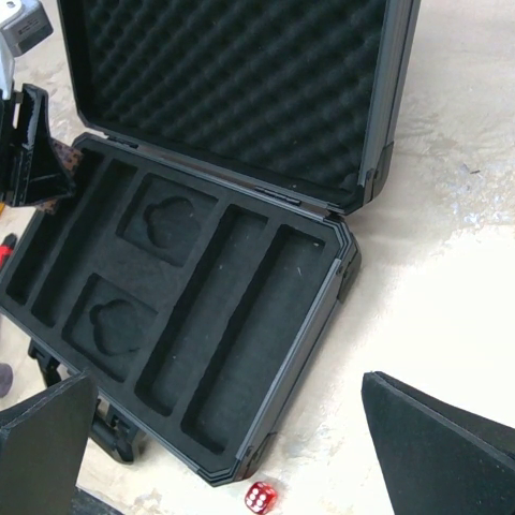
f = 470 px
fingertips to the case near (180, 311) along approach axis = 0.18 m
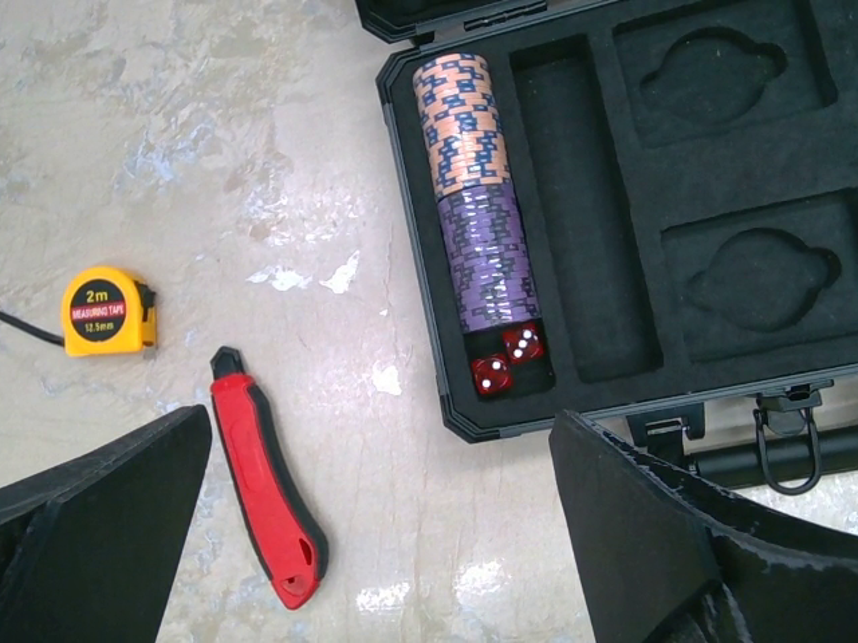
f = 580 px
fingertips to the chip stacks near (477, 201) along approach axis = 0.15 m
